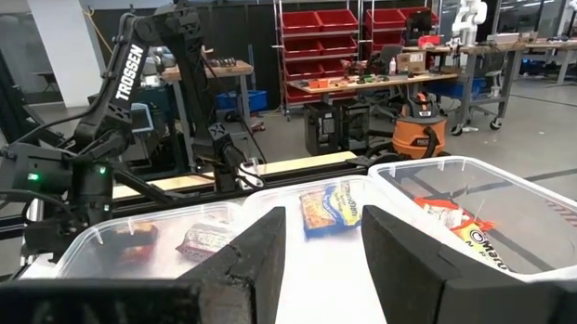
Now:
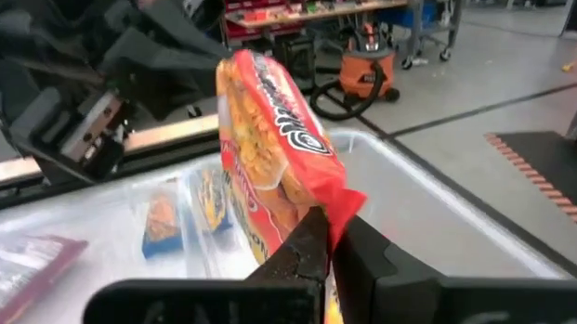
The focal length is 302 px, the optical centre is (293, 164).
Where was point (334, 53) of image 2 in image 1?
[385, 118]
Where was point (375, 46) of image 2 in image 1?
[428, 113]
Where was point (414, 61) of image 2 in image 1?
[465, 129]
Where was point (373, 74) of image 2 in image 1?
[427, 138]
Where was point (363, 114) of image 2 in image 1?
[416, 174]
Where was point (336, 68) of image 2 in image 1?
[388, 131]
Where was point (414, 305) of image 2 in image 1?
on the gripper
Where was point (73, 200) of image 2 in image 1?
[237, 203]
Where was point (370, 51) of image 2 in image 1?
[423, 117]
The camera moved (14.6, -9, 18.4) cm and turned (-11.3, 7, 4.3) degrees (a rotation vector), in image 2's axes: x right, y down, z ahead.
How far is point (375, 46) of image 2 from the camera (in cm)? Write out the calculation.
In image 1: (428, 113)
Lens distortion: small
Corrected for the turn = (428, 113) rotated by (11.3, -7, -4.3) degrees = (386, 44)
Disparity in x = 386 - 375 = 11 px
Pixels from centre = 386 - 293 = 93 px
Depth = (focal length * move right - pixels from centre * move ahead) / disparity = (302 * 14.6 - 93 * 18.4) / 11 = (4409.2 - 1711.2) / 11 = 2698 / 11 = 245.3 cm
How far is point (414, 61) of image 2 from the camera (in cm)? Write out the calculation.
In image 1: (465, 129)
Lens distortion: small
Corrected for the turn = (465, 129) rotated by (11.3, -7, -4.3) degrees = (420, 59)
Disparity in x = 420 - 414 = 6 px, too small to triangulate
Estimated depth ~ 332.5 cm
